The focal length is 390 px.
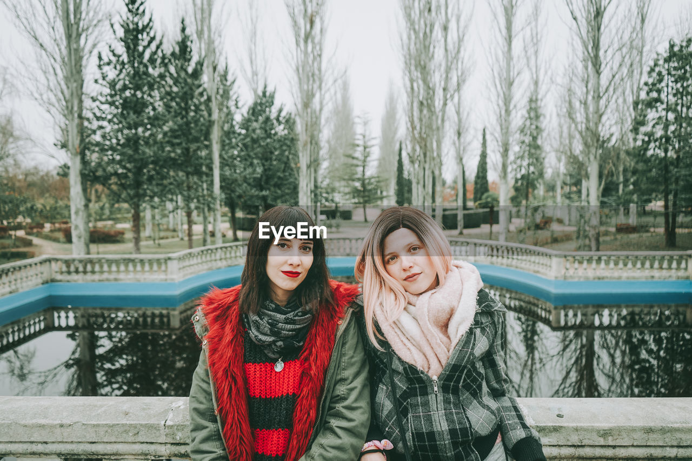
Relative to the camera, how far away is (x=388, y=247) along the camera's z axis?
1.50 metres

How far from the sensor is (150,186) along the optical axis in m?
12.8

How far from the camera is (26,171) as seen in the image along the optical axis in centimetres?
1511

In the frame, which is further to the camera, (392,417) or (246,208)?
(246,208)

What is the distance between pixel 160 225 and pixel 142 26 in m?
11.9

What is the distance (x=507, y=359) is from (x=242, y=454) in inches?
197

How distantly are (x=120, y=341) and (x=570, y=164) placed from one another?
23.4m

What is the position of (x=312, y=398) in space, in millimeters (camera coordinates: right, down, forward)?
(-120, 594, 1379)

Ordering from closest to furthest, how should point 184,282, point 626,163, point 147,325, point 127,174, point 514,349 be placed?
point 514,349 < point 147,325 < point 184,282 < point 127,174 < point 626,163

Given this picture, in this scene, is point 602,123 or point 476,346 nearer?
point 476,346

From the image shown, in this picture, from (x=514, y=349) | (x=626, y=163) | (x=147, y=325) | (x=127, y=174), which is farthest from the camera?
(x=626, y=163)

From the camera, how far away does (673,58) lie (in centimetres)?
1234

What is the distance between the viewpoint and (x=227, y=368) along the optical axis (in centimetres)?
138

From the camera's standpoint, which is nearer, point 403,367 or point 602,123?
point 403,367

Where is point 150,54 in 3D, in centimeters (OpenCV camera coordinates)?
(-647, -583, 1288)

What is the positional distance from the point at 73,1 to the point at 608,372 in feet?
47.4

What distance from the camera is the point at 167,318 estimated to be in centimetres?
768

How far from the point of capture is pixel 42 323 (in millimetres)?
7418

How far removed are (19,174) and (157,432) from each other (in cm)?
1811

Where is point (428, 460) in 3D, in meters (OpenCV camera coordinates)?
(0.29, 0.80, 1.35)

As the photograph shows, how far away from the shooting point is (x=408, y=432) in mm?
1336

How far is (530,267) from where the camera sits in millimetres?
10305

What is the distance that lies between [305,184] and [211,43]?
19.3 ft
